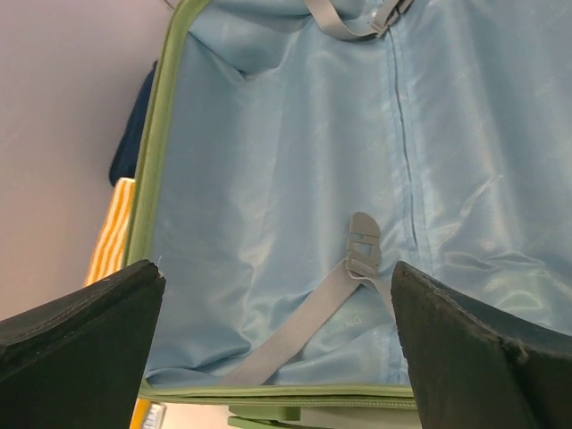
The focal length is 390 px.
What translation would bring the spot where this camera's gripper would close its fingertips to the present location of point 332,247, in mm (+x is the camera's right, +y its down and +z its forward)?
(44, 9, 175)

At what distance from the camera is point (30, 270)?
1.714 ft

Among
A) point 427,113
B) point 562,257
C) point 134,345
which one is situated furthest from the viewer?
point 427,113

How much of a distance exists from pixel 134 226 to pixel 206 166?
0.367 feet

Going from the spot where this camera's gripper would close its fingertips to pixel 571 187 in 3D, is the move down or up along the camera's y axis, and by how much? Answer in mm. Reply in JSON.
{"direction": "up", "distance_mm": 37}

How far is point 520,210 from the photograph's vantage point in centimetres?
26.0

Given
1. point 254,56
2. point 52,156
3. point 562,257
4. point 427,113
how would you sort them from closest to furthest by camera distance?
point 562,257, point 427,113, point 254,56, point 52,156

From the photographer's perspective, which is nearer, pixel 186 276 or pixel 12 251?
pixel 186 276

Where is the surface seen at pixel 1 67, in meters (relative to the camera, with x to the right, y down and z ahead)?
(-0.372, -0.192, 0.501)

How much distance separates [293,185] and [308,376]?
0.621 feet

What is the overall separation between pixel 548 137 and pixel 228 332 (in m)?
0.31

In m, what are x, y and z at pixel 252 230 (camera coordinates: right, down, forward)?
(-0.035, 0.017, 0.409)

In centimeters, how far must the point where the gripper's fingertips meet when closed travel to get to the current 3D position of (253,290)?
24.0

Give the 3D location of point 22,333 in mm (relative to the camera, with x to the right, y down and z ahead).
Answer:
(-52, 24, 75)

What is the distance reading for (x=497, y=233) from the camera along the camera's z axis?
261mm

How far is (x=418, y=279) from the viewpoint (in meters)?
0.12

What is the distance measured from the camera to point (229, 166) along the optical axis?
440mm

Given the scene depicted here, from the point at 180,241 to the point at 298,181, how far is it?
128 millimetres

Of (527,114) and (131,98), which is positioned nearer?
(527,114)

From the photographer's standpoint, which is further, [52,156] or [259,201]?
[52,156]

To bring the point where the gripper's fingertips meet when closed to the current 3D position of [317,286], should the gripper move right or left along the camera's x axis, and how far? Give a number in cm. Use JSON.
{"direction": "right", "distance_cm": 3.1}

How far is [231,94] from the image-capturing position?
0.48 m

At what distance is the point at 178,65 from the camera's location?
0.42m

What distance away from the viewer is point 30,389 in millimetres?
74

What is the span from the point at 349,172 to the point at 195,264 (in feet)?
0.56

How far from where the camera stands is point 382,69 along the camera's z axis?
1.261 ft

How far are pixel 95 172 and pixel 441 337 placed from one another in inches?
24.22
